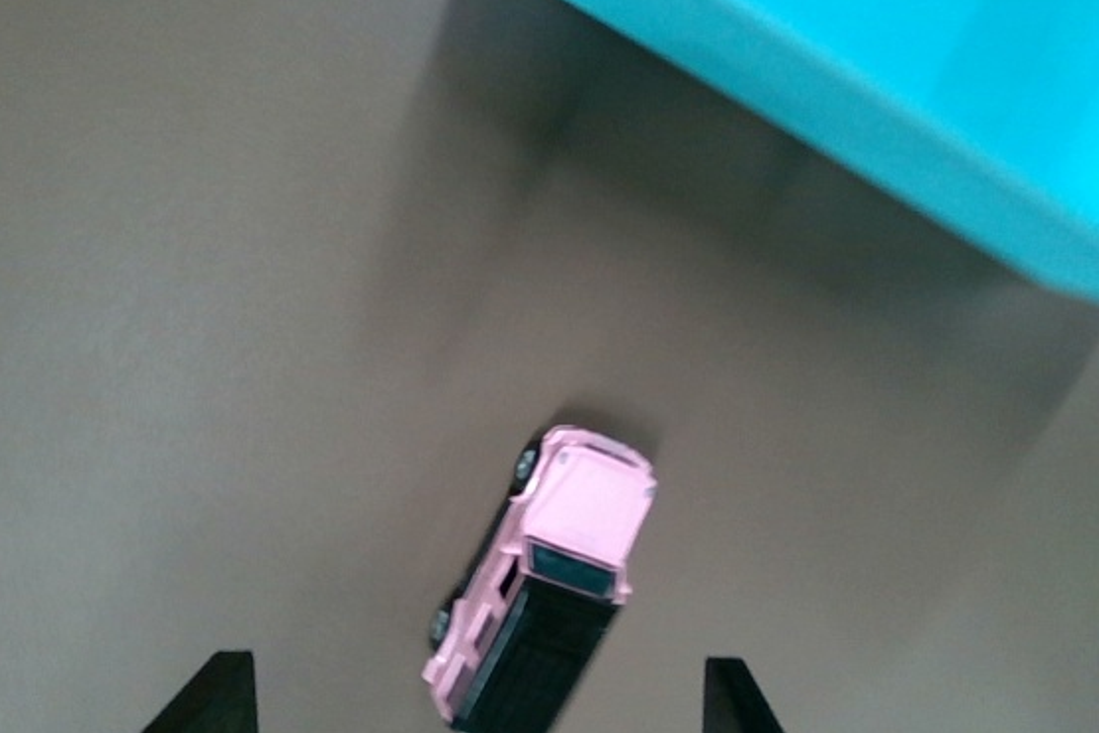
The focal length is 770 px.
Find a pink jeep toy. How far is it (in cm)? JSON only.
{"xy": [516, 631], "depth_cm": 29.3}
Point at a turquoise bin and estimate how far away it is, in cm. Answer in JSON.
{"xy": [973, 62], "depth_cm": 31.6}
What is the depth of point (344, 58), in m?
0.26
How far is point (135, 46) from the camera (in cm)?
25.0
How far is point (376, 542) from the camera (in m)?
0.32
